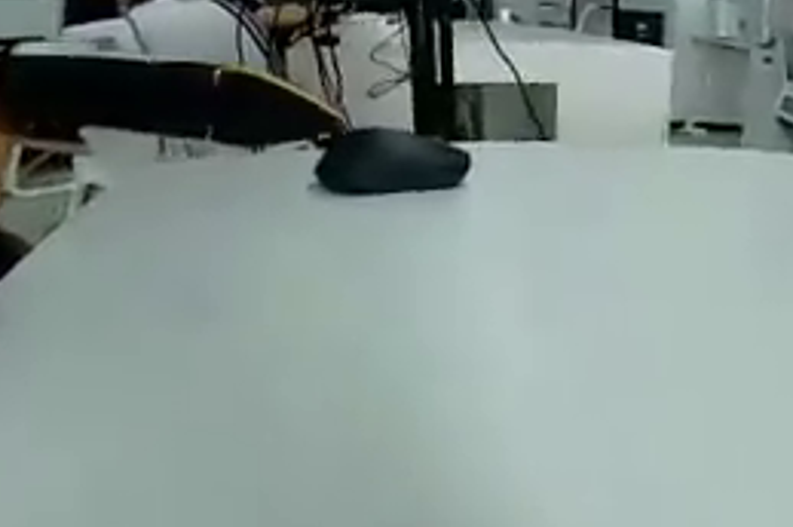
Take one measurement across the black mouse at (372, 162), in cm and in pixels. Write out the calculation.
Real size: about 9.9 cm
Endpoints: (319, 162), (469, 162)
Apparent size = 469 - 319 = 150 px
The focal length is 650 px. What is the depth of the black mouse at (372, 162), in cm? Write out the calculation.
Distance from the camera = focal length * real size / apparent size = 650 * 9.9 / 150 = 42.9 cm
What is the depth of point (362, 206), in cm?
38.4
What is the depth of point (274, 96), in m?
0.22
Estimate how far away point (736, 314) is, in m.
0.25
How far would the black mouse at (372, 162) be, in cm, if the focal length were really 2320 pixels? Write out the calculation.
Distance from the camera = focal length * real size / apparent size = 2320 * 9.9 / 150 = 153.1 cm
